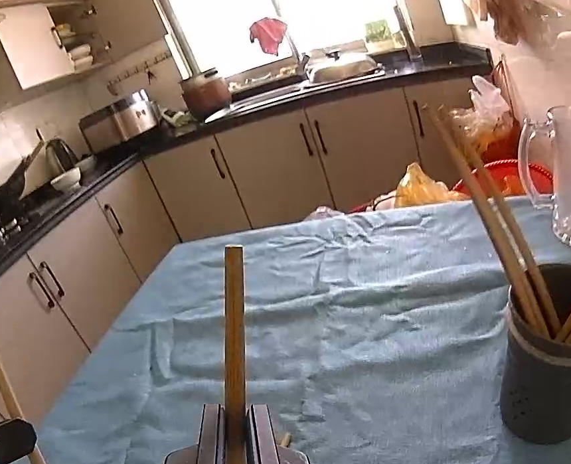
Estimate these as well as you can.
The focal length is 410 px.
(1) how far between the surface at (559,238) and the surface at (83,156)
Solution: 207.3 cm
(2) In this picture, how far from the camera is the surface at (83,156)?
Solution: 192.3 cm
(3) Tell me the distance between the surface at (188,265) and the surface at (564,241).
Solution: 53.5 cm
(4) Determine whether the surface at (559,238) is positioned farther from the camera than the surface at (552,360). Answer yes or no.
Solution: Yes
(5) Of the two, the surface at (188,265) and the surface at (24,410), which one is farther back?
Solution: The surface at (24,410)
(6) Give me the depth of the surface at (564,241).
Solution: 41.3 cm
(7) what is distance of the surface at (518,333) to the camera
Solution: 21.2 cm
